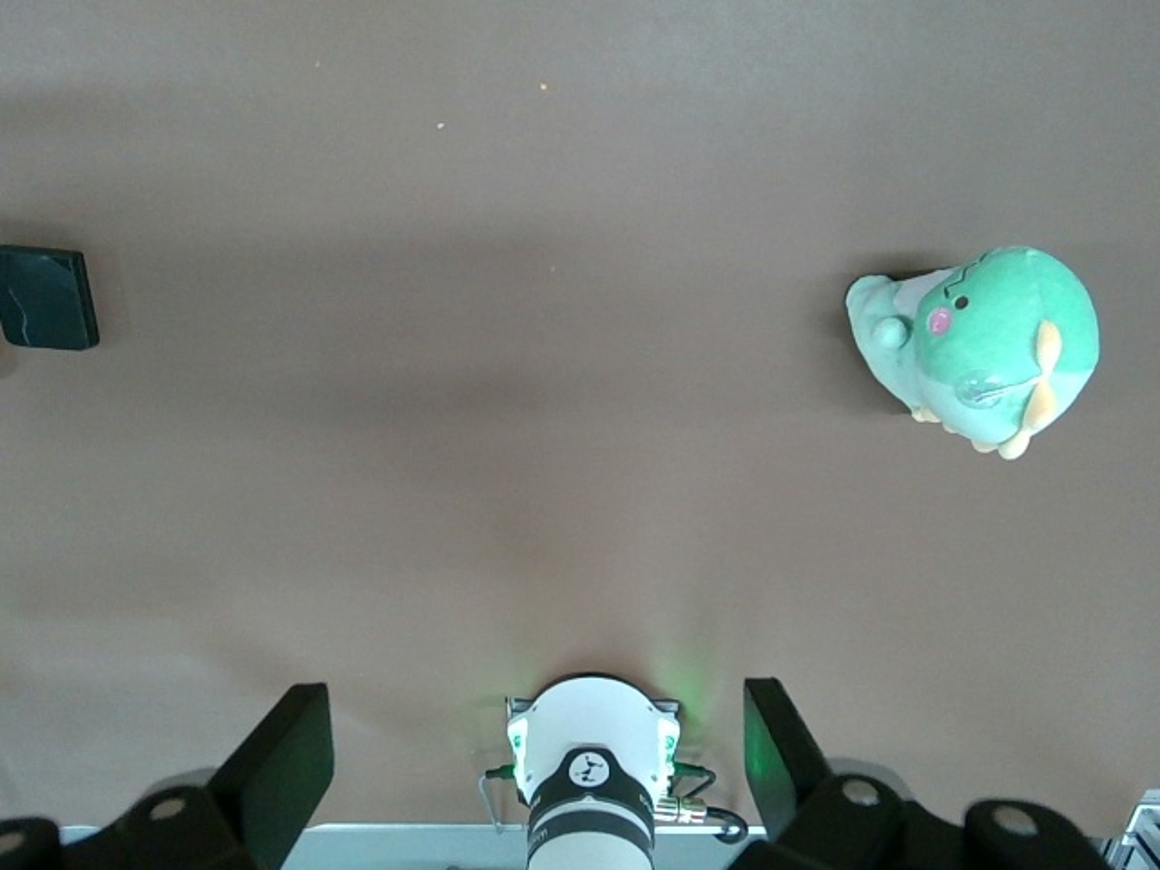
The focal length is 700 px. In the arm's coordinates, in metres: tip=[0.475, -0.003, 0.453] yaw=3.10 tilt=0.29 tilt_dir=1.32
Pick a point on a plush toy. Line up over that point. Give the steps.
Plush toy: at (985, 345)
Going straight down, the gripper lands at: (598, 294)
Gap right in the image ≈ 0.237 m
Gap up in the image ≈ 0.003 m
Image right, in the arm's axes = (cos(yaw), sin(yaw)) = (cos(3.10), sin(3.10)) = (-0.999, 0.042)
Image up, in the arm's axes = (-sin(yaw), cos(yaw)) = (-0.042, -0.999)
Move = gap right × image right + gap up × image up = 0.237 × (-0.999, 0.042) + 0.003 × (-0.042, -0.999) = (-0.237, 0.007) m
New position = tip + move = (0.475, -0.003) + (-0.237, 0.007) = (0.238, 0.004) m
Length of the move = √((-0.237)² + 0.007²) = 0.237 m
Lined up to begin with (within 0.02 m)? 0.237 ≥ 0.02, so no
